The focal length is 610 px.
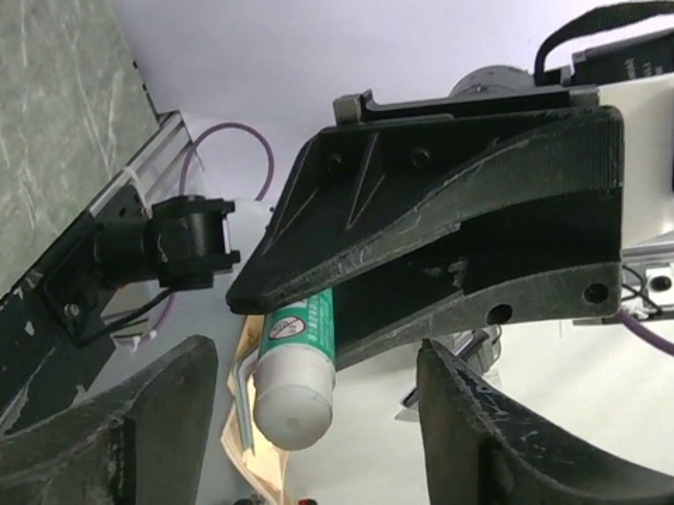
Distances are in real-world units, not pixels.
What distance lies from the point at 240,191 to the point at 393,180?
2.366 feet

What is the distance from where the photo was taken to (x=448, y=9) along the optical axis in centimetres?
73.0

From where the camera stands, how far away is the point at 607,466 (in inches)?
2.86

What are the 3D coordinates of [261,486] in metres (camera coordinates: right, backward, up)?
(-0.113, -0.892, -0.350)

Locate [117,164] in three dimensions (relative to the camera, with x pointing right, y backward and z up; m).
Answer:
(-0.246, -0.682, 0.098)

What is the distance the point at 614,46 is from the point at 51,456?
262 millimetres

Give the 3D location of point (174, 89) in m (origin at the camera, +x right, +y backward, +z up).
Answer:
(-0.219, -0.826, 0.220)

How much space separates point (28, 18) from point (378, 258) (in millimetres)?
551

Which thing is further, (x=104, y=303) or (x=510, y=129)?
(x=104, y=303)

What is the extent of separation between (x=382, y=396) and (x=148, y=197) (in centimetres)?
81.7

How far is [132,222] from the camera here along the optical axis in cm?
59.6

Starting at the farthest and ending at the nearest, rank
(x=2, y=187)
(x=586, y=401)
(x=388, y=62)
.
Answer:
1. (x=586, y=401)
2. (x=388, y=62)
3. (x=2, y=187)

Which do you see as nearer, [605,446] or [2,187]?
[2,187]

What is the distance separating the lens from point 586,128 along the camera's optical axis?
17.5cm

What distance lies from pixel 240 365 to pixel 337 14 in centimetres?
50.4

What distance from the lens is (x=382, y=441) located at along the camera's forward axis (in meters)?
1.449

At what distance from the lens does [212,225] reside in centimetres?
56.0

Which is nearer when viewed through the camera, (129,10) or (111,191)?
(111,191)

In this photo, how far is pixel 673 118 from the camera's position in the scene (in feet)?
0.638

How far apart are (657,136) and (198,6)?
0.684 m

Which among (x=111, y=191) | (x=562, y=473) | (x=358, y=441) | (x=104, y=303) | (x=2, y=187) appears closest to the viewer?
(x=562, y=473)

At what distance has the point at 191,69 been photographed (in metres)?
0.807

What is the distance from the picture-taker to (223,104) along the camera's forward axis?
831mm
